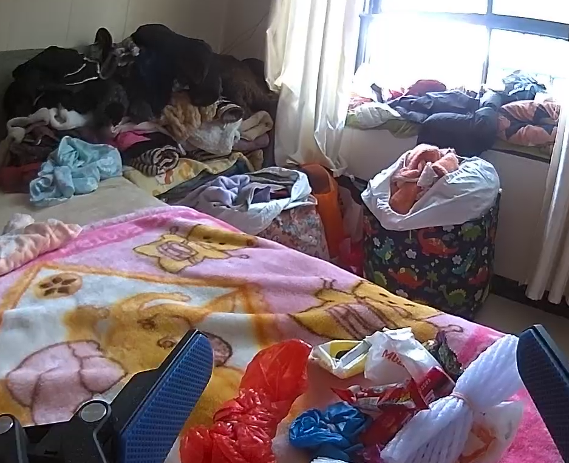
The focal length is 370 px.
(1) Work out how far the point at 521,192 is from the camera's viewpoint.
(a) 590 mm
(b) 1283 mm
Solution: (b) 1283 mm
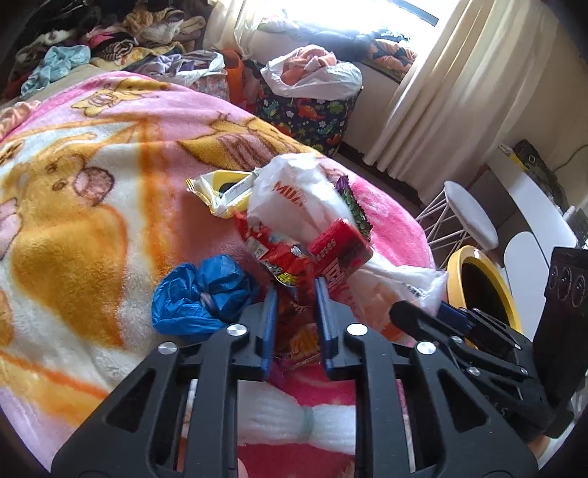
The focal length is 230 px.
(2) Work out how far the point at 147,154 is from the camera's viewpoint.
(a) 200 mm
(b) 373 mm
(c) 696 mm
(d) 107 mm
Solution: (a) 200 mm
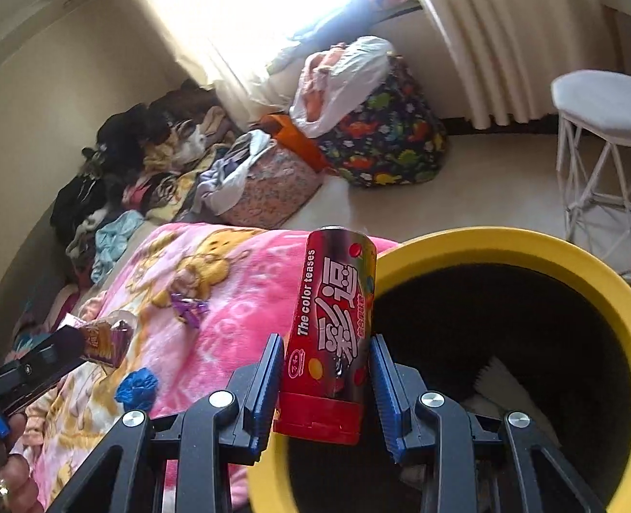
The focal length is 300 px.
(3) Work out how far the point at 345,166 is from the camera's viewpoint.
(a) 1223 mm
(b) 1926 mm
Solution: (a) 1223 mm
